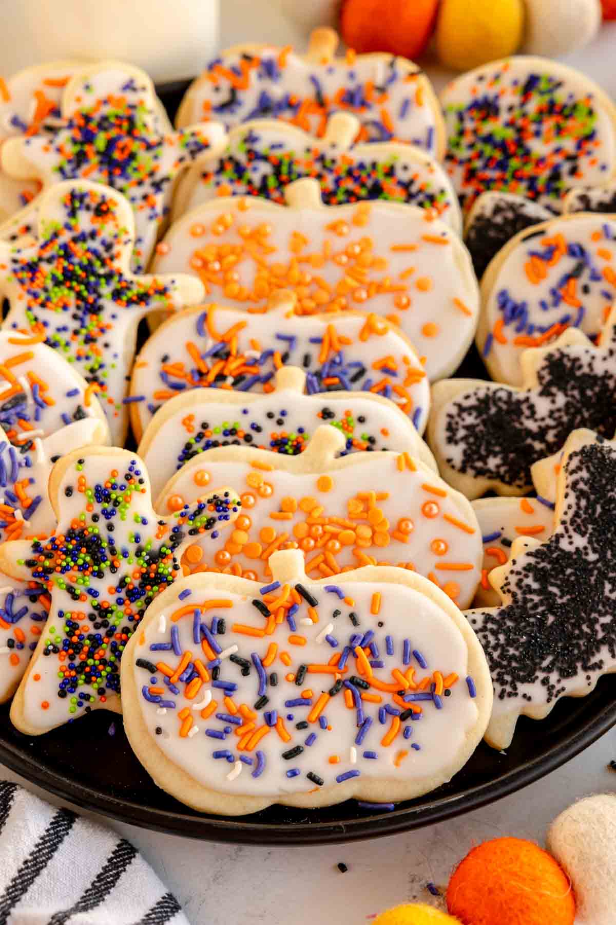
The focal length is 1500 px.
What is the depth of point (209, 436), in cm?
36.3
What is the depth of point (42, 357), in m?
0.368
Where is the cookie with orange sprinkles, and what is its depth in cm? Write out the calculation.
Location: (304, 690)
Edges: (123, 696), (489, 684)
Apparent size = sqrt((489 - 123)^2 + (696 - 684)^2) = 366 px
True size: about 8.2 cm
Distance from the camera = focal length * true size / apparent size = 1500 * 8.2 / 366 = 33.6 cm
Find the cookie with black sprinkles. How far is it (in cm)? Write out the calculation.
Location: (499, 225)
Edges: (467, 247), (530, 199)
Apparent size = sqrt((530 - 467)^2 + (247 - 199)^2) = 79 px
True size: about 2.2 cm
Distance from the camera = focal length * true size / apparent size = 1500 * 2.2 / 79 = 41.8 cm
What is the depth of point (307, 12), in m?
0.459
